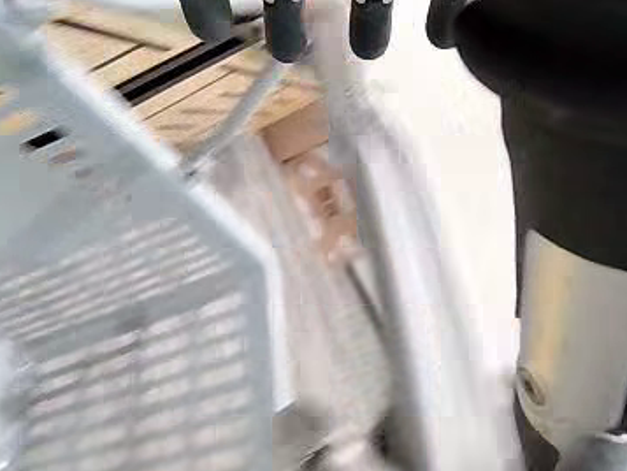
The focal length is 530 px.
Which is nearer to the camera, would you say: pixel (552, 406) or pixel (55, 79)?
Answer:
pixel (552, 406)
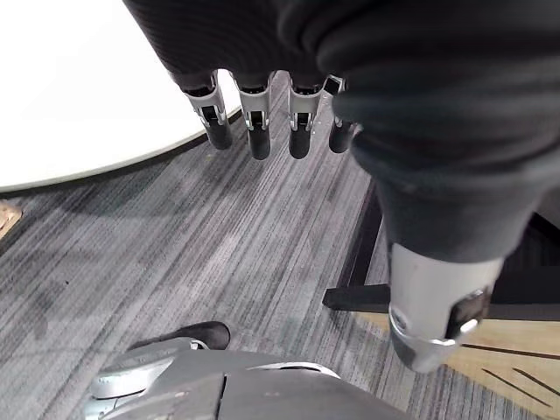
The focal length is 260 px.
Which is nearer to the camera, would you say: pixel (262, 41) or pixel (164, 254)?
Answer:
pixel (262, 41)
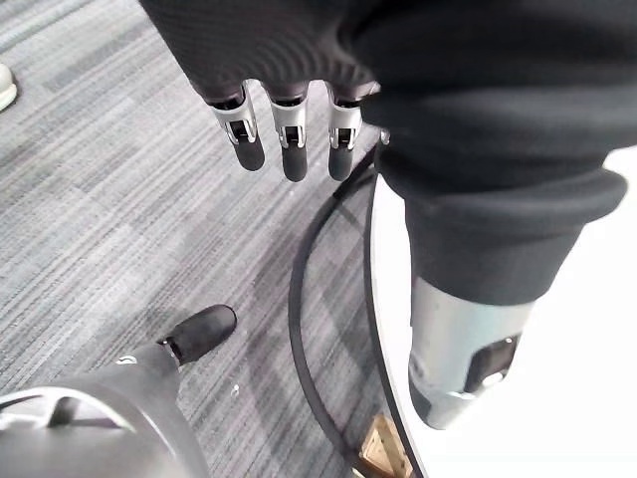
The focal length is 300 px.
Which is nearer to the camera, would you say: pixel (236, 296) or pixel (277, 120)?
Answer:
pixel (277, 120)
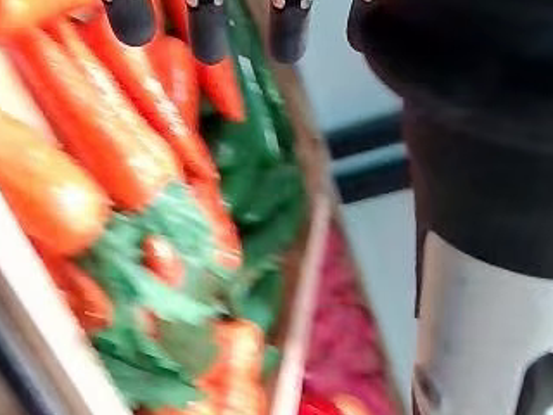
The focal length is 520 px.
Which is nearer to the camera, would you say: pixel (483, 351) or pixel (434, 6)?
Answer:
pixel (434, 6)
